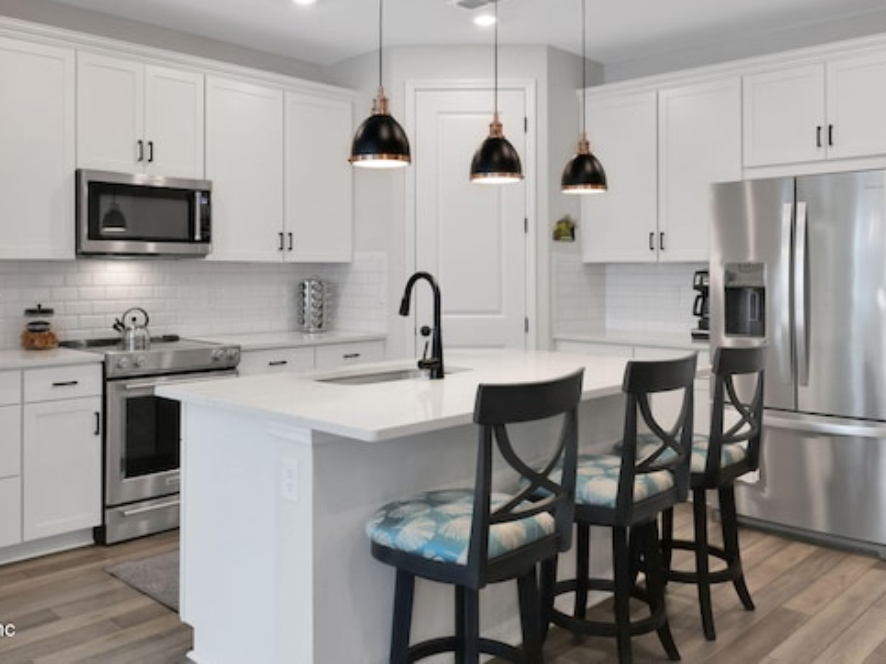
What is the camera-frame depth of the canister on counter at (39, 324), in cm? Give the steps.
Opposite edges: (39, 303), (39, 350)
Physical size parallel to the image plane ≈ 23.8 cm
Size in the image = 350 − 303 = 47 px
Focal length ≈ 830 px
Distance = focal length × physical size / size in the image = 830 × 23.8 / 47 = 420.3 cm
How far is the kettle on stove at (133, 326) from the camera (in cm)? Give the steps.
Opposite edges: (131, 307), (131, 351)
Physical size parallel to the image plane ≈ 24.7 cm
Size in the image = 351 − 307 = 44 px
Distance = focal length × physical size / size in the image = 830 × 24.7 / 44 = 465.9 cm
